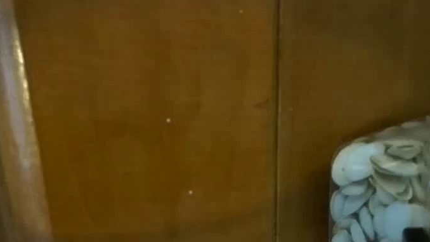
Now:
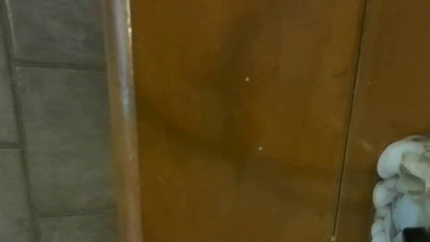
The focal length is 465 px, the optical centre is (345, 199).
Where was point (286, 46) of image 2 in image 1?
[206, 81]
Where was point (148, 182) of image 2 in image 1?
out of view
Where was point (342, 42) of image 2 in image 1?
[260, 72]
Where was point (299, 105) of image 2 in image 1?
[225, 141]
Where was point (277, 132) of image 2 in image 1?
[206, 173]
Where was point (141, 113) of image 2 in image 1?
[49, 175]
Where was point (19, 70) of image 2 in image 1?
out of view
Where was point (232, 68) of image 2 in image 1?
[150, 111]
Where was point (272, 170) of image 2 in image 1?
[205, 214]
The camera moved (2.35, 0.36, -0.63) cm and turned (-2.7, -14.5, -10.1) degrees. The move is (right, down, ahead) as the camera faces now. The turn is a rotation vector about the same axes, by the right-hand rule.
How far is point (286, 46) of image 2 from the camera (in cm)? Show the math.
Match in image 1: (206, 81)
Lens distortion: small
With the camera's turn undone = (206, 81) rotated by (2.7, 14.5, 10.1) degrees = (350, 50)
Disparity in x = 350 - 286 = 64 px
Pixels from centre = 350 - 345 = 5 px
Depth = (focal length * move right - pixels from centre * move ahead) / disparity = (465 * 2.35 - 5 * (-0.63)) / 64 = (1092.75 - (-3.15)) / 64 = 1095.9 / 64 = 17.1 cm
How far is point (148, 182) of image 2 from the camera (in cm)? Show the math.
Match in image 1: out of view, so can't triangulate
Depth by eye: about 17.5 cm
